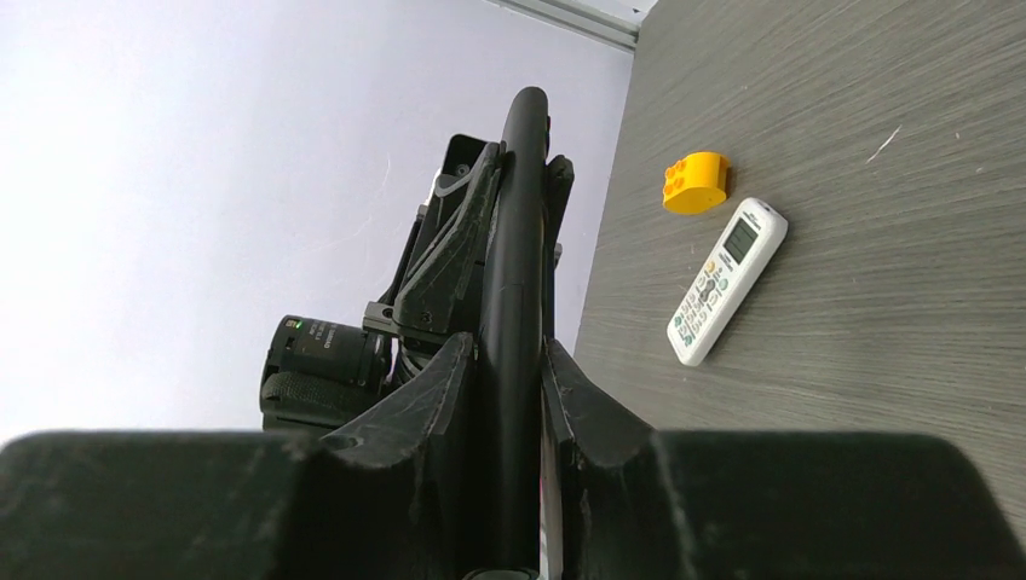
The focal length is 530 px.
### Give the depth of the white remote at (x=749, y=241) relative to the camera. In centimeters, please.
36.4

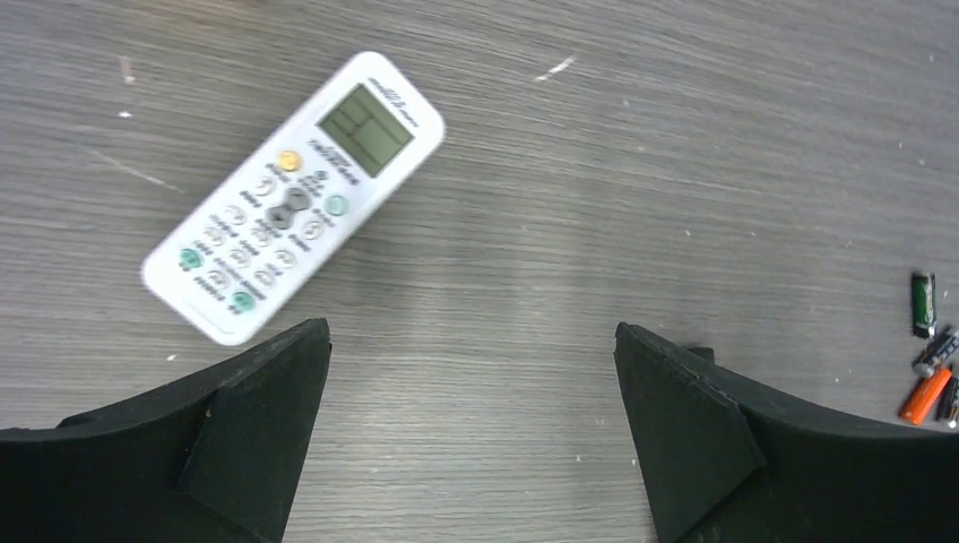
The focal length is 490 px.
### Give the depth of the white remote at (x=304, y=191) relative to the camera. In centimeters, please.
19.6

